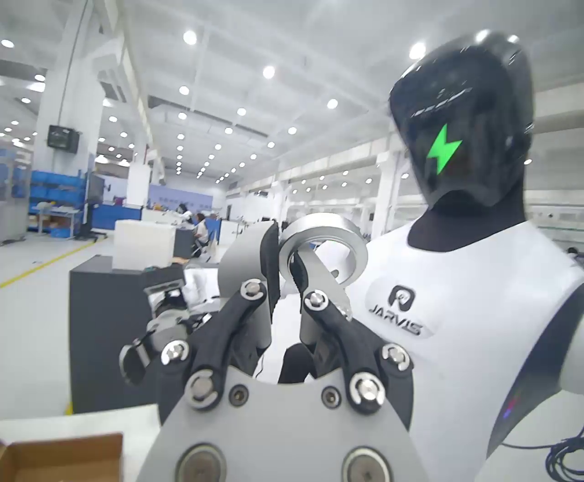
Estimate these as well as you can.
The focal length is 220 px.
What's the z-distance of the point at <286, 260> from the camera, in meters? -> 0.123 m, roughly.
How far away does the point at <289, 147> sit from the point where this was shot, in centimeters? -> It's 757.0 cm away.
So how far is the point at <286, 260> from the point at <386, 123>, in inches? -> Looks like 275.5 in.
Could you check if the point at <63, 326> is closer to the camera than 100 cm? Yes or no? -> no
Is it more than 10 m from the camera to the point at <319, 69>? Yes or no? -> no
